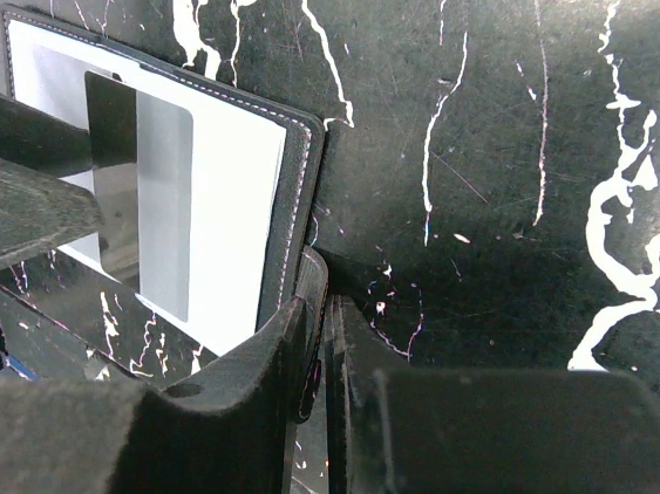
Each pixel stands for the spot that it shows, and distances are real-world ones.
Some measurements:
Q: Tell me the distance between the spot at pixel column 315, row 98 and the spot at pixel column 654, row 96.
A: 8.1 centimetres
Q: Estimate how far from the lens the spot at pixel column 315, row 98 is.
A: 13.2 centimetres
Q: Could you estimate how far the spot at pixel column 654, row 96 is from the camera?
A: 9.0 centimetres
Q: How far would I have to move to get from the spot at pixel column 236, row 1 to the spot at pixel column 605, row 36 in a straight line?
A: 9.8 centimetres
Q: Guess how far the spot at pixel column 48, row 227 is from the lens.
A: 12.8 centimetres
